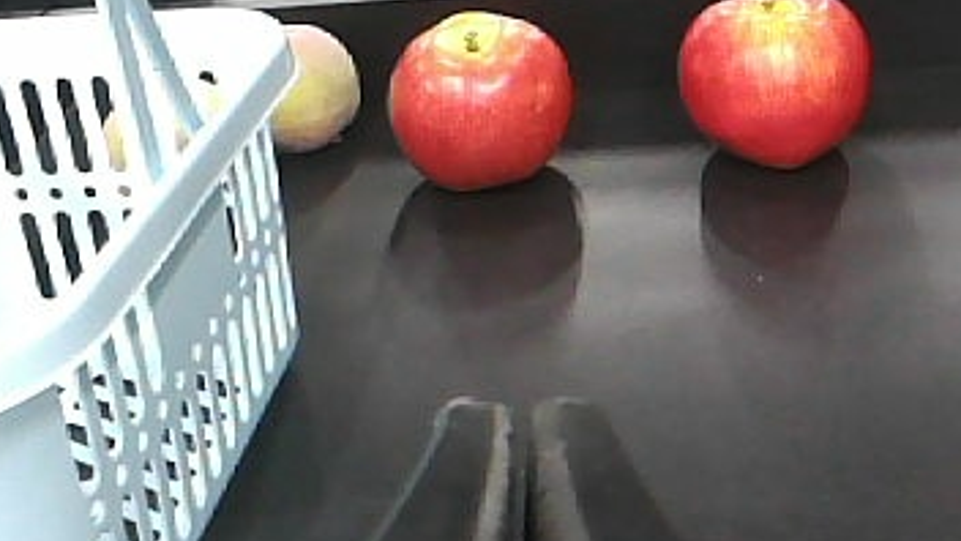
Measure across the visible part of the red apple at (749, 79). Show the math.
Physical size ≈ 9.5 cm
Opposite edges: (681, 79), (869, 79)
Size in pixels = 869 - 681 = 188 px
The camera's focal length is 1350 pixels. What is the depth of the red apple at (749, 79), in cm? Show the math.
Distance from the camera = focal length * physical size / size in pixels = 1350 * 9.5 / 188 = 68.2 cm
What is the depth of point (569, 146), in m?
0.763
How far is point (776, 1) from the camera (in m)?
0.700
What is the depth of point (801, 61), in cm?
66.6
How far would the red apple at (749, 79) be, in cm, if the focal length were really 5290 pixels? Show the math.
Distance from the camera = focal length * physical size / size in pixels = 5290 * 9.5 / 188 = 267.3 cm
